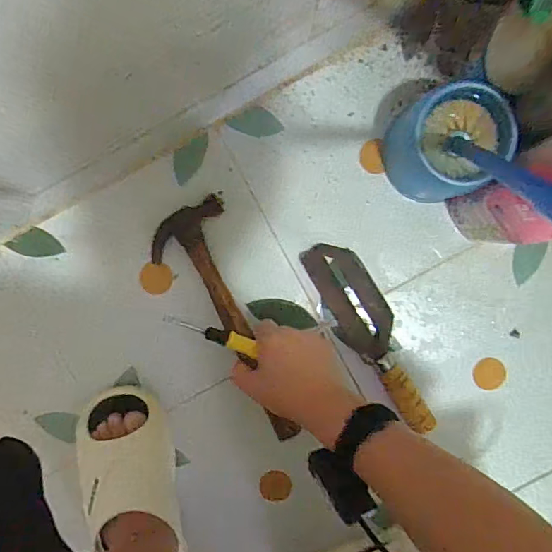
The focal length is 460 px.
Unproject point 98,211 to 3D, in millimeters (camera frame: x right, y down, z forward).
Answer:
(-207, -75, 536)

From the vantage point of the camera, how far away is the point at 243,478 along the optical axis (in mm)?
588

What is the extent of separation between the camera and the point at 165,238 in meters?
0.541

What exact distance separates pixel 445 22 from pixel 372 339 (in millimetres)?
367

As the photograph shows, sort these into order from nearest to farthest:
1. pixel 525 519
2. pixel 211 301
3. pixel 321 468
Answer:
pixel 525 519 → pixel 321 468 → pixel 211 301

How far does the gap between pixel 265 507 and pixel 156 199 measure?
1.339 ft

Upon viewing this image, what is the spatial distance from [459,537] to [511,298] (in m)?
0.290

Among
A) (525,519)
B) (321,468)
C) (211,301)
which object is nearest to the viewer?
(525,519)

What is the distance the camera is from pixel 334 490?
0.423m

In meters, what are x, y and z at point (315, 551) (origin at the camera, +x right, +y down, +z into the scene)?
(0.049, 0.339, 0.565)

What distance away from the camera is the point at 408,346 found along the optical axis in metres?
0.561

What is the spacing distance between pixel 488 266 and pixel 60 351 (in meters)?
0.527

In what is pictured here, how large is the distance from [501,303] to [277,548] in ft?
1.354

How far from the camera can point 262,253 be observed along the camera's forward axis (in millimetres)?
555

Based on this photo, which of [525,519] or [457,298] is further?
[457,298]

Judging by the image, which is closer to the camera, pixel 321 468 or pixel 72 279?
pixel 321 468

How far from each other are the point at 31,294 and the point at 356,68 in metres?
0.465

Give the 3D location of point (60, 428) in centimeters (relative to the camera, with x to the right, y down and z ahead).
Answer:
(-25.9, 18.3, 55.2)

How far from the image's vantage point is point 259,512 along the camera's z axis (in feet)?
1.919

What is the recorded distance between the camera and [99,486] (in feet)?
1.709

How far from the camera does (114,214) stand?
21.18 inches

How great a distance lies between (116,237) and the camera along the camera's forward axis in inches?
21.37
